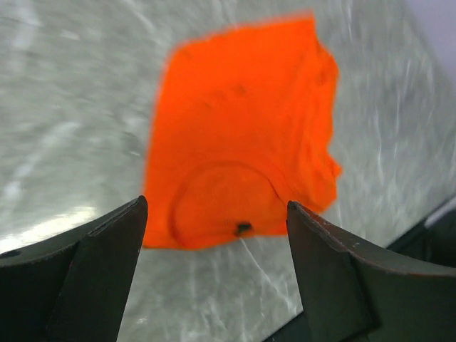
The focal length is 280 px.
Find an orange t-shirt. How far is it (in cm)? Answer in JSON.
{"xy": [243, 125], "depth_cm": 34.9}
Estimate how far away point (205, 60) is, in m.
0.35
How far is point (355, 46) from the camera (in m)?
0.47
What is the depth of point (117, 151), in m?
0.31
